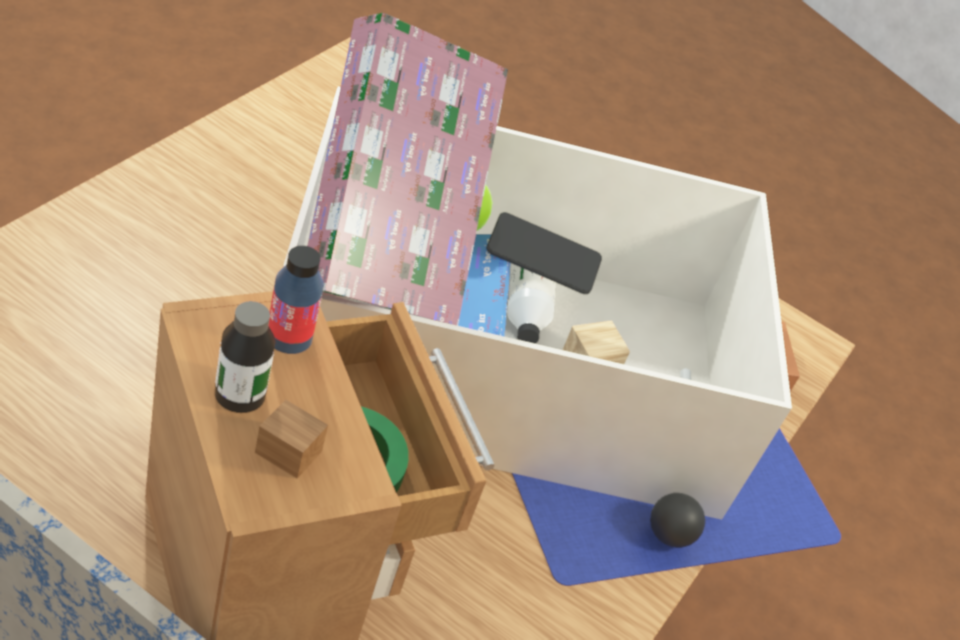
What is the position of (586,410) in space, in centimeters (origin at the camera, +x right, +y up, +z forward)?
(12.5, -10.6, 147.6)

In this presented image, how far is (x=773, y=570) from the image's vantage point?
2392 millimetres

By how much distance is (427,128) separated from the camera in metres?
1.425

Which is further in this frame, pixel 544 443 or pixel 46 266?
pixel 46 266

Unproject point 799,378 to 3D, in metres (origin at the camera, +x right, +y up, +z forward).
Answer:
(0.462, -0.085, 1.819)

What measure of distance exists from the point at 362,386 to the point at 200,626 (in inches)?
11.52

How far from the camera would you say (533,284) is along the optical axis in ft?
5.645

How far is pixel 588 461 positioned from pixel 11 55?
2.016 metres

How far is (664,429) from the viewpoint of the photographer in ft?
4.877

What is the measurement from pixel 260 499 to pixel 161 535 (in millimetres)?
317

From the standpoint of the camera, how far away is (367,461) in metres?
1.140

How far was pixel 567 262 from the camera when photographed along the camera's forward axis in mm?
1613

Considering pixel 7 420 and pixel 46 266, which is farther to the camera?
pixel 46 266

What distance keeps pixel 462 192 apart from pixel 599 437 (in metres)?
0.335

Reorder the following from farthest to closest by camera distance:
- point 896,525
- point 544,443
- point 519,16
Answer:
point 519,16 > point 896,525 > point 544,443

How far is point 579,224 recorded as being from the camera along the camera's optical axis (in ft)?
5.865

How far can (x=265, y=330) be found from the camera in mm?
1091
